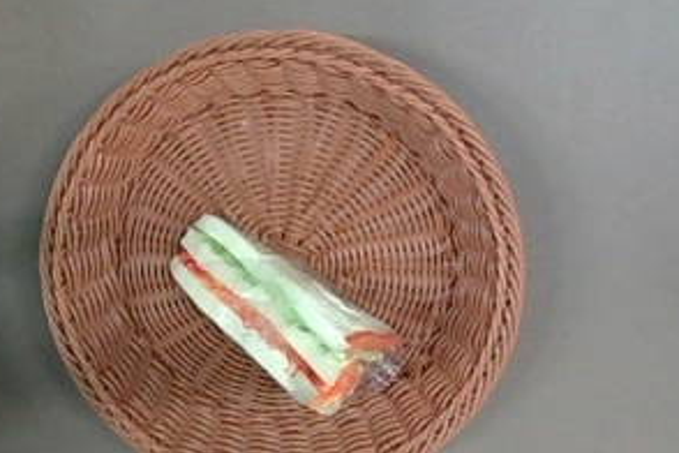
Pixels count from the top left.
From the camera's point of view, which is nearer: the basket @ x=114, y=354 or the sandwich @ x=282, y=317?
The sandwich
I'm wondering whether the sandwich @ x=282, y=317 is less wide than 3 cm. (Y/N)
N
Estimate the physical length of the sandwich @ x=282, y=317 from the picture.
15.6 cm
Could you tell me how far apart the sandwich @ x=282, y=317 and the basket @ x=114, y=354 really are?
14.2 cm
